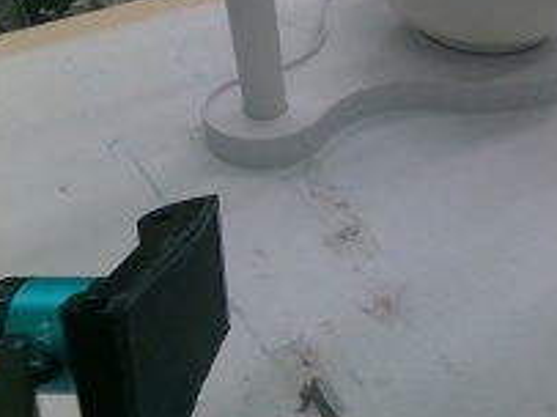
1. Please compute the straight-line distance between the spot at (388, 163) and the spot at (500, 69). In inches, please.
3.3
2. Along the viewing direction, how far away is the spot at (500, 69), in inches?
11.5
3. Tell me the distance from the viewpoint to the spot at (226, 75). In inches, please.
13.1
